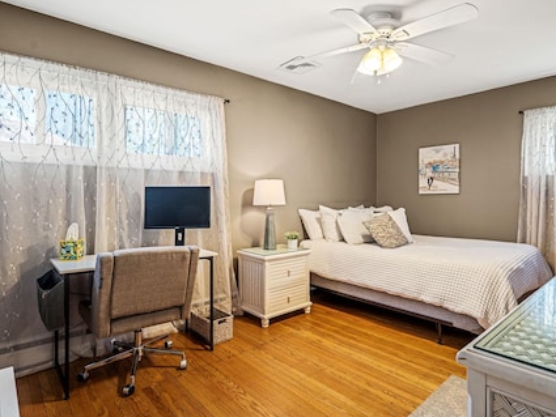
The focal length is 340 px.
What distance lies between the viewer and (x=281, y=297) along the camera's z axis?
3.38 metres

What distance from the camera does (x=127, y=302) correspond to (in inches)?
83.4

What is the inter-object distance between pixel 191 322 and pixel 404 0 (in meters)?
2.95

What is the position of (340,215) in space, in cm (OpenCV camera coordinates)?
(74, 7, 403)

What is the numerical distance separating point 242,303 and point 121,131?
6.49 feet

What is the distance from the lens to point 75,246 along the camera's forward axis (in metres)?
2.45

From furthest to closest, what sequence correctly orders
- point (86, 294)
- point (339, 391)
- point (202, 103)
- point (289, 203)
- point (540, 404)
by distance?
point (289, 203), point (202, 103), point (86, 294), point (339, 391), point (540, 404)

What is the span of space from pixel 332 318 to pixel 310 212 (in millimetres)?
1285

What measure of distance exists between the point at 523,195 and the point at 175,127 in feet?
12.5

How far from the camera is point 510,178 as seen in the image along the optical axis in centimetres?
399

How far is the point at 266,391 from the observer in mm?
2190

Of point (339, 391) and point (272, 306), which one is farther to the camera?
point (272, 306)

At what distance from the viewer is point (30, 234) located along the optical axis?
2420 mm

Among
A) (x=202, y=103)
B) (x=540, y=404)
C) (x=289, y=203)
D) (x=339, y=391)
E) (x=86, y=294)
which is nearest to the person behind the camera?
(x=540, y=404)

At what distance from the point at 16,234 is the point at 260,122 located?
95.8 inches

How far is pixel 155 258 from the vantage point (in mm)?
2129

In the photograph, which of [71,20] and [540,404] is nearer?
[540,404]

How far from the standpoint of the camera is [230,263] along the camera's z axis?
347 cm

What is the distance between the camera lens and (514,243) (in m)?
3.72

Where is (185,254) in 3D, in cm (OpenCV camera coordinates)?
(-60, 29, 226)

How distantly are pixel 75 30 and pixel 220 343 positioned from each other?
8.85 ft

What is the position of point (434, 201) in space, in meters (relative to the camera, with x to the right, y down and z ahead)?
(2.14, -0.09, 4.68)
